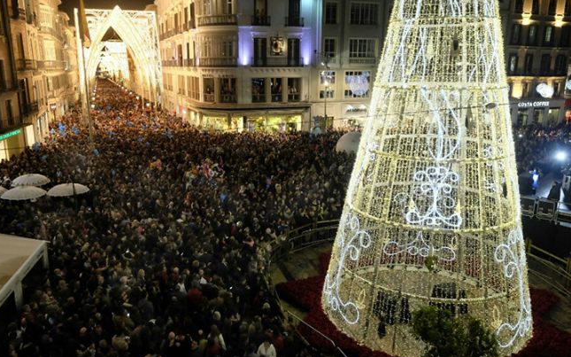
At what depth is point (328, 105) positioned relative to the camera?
3906cm

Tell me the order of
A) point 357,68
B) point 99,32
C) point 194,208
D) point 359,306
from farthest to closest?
point 99,32
point 357,68
point 194,208
point 359,306

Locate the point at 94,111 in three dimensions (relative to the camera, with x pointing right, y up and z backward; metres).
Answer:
(-17.68, 6.23, -42.89)

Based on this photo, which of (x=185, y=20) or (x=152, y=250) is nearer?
(x=152, y=250)

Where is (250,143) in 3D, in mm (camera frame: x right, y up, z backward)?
(-1942, 1897, -25314)

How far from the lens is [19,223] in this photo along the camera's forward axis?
14.5 metres

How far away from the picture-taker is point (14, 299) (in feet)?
35.3

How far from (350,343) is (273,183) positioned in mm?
9541

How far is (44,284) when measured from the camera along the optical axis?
1091 cm

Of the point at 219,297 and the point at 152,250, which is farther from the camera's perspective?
the point at 152,250

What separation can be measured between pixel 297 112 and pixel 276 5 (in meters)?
8.46

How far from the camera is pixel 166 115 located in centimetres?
4135

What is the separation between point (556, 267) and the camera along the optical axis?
1303cm

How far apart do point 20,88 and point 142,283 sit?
1082 inches

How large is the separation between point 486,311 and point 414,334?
2.51m

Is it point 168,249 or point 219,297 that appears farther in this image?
point 168,249

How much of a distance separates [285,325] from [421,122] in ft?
18.2

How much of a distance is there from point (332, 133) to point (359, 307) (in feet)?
66.1

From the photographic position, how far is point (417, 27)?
361 inches

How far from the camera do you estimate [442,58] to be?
964cm

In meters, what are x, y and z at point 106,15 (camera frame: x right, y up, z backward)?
(-18.45, 16.81, -47.68)

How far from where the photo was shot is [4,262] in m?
11.1

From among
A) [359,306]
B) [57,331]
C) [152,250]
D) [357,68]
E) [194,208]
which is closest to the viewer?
[57,331]
